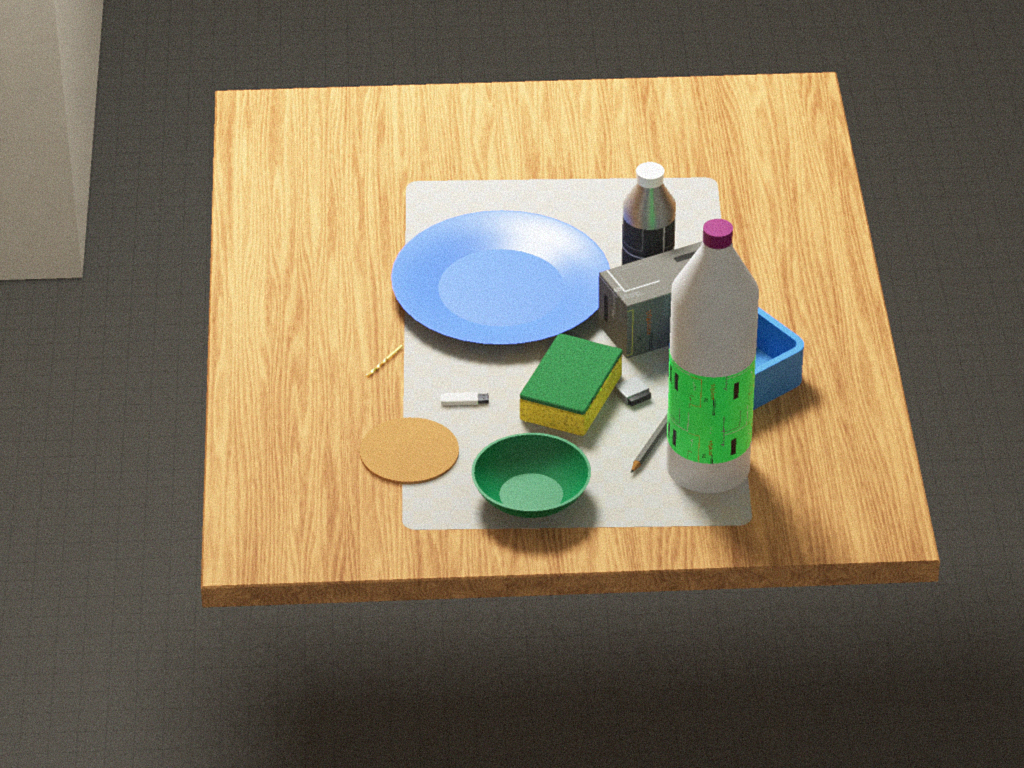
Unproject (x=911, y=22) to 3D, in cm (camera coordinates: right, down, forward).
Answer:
(64.6, -58.4, 568.8)

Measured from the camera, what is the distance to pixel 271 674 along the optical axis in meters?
4.523

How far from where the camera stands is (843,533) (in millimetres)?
3607

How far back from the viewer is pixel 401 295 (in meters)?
3.885

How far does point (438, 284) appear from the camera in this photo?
392.5cm

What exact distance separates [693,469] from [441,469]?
264mm

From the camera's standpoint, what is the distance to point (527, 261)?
395.8 centimetres

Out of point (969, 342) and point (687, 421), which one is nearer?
point (687, 421)

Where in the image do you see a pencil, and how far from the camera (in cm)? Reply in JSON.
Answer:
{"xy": [650, 444], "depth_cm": 370.2}

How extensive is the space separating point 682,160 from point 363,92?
1.323 feet

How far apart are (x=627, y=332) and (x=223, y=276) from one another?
18.67 inches

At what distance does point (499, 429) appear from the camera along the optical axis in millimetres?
3737

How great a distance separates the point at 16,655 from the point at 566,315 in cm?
106.8

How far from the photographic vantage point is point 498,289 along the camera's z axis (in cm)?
391.8

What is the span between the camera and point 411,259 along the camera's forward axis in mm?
3941

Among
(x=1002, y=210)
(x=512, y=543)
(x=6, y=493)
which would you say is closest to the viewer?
(x=512, y=543)

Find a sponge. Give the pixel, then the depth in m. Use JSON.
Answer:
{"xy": [571, 384], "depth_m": 3.738}

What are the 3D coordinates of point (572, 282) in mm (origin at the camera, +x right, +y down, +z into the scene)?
(67, -113, 3922)

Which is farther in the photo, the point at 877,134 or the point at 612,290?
the point at 877,134
